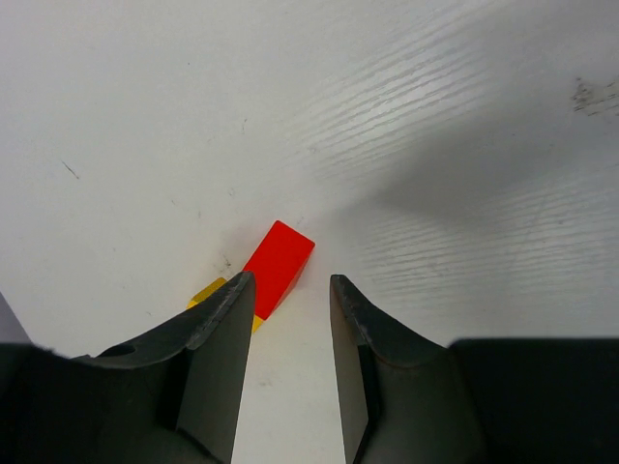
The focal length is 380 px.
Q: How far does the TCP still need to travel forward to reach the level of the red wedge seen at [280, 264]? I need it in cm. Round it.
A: 3
